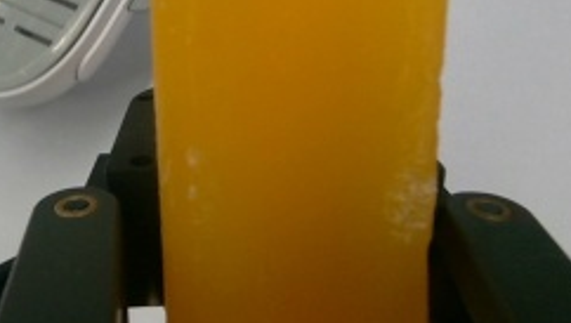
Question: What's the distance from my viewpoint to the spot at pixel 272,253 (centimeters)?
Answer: I'd estimate 7.2 centimeters.

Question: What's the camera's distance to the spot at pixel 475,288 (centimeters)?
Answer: Close to 7.0 centimeters.

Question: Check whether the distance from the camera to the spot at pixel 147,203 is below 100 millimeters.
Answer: yes

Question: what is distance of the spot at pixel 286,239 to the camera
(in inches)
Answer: 2.8 inches or so.

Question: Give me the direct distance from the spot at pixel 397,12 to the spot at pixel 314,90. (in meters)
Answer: They're about 0.014 meters apart.

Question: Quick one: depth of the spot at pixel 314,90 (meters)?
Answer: Around 0.068 meters.

